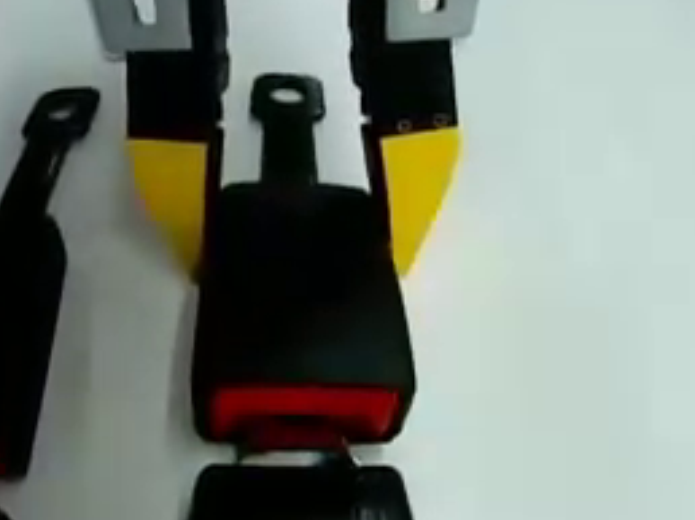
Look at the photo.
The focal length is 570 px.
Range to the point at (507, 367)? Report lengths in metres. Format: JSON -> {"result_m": 0.171}
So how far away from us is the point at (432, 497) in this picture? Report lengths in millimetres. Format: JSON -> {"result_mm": 143}
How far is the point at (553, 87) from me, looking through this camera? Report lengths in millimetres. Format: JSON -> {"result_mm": 269}
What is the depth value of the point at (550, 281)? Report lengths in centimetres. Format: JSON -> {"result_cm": 19.4}
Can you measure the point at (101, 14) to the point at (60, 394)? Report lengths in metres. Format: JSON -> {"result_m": 0.104}
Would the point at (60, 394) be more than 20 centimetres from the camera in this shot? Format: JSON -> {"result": false}
